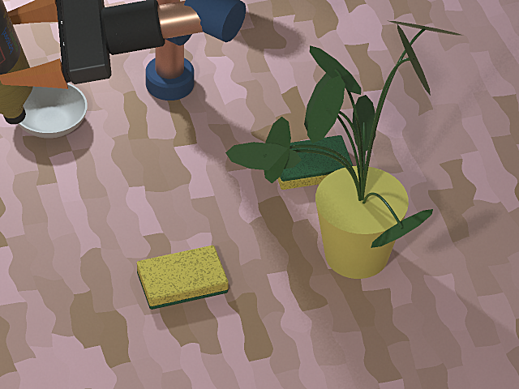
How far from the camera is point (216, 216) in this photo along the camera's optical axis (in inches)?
112.84

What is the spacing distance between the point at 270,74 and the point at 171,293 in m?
0.49

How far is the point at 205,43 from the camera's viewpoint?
3.12m

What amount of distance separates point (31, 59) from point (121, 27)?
0.60 meters

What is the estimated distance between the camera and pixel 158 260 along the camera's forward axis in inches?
109.19

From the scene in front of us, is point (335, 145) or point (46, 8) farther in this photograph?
point (335, 145)

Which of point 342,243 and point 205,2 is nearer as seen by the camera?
point 205,2

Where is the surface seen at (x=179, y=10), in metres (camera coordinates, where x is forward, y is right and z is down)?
(2.522, -0.103, -0.236)

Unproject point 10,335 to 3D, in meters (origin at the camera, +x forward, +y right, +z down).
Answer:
(2.704, -0.342, 0.195)

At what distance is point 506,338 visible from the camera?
2725 mm

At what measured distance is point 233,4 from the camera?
8.237 ft

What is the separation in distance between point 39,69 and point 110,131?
0.47 m

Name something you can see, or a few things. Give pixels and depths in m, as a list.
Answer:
- sponge [182, 277]: 2.753 m

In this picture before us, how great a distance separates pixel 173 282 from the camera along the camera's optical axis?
2746 millimetres

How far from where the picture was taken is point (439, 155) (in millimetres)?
2965

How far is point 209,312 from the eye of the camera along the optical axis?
274.3 cm

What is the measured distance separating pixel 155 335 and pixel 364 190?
0.35 metres
